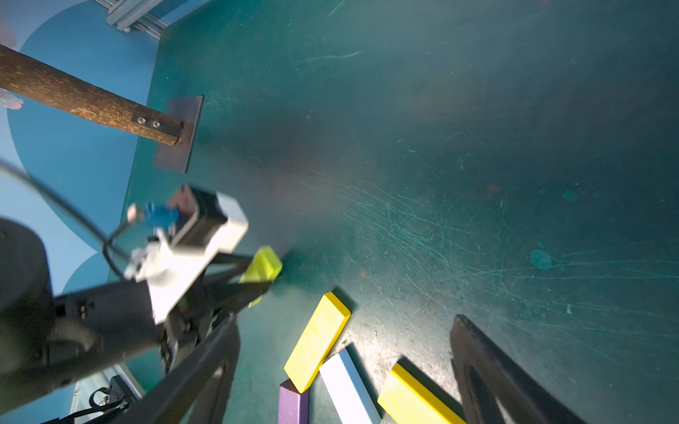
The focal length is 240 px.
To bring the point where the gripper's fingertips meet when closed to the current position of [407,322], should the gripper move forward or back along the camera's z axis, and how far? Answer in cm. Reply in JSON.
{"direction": "forward", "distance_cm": 11.4}

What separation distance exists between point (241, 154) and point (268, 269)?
0.617 feet

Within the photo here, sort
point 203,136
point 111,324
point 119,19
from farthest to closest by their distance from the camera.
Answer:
point 119,19, point 203,136, point 111,324

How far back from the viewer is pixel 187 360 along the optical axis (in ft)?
0.236

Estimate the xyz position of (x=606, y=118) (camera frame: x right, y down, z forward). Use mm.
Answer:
(184, -55, 163)

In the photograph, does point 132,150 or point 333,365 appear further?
point 132,150

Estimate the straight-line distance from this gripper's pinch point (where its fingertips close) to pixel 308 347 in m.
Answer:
0.173

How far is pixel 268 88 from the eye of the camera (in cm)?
35.7

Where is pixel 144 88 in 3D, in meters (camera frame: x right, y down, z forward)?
(-0.506, -0.280, 0.618)

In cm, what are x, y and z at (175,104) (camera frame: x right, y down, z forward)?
(-35.6, -20.1, 51.6)

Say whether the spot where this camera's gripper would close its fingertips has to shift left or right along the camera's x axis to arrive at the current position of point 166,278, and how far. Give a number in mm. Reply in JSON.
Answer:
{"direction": "left", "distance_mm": 128}

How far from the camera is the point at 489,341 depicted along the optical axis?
0.079 meters

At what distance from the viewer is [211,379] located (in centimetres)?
8.1

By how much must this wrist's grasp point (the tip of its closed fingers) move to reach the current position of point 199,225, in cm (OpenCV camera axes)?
(-9.6, -3.6, 6.7)

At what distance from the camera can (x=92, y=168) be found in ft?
1.790

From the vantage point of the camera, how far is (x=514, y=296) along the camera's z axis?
0.174 meters

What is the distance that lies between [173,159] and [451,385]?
0.554 meters

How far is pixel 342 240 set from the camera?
25.4cm

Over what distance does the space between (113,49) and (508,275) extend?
2.847ft

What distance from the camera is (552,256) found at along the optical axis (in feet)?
0.547

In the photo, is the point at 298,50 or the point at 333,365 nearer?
the point at 333,365

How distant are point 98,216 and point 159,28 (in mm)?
469

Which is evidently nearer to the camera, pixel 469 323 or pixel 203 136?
pixel 469 323

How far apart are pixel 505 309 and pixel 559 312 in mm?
31

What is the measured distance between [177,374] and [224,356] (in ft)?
0.067

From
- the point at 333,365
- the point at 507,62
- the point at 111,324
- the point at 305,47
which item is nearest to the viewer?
the point at 111,324

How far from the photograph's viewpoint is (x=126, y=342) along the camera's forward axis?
0.555 feet
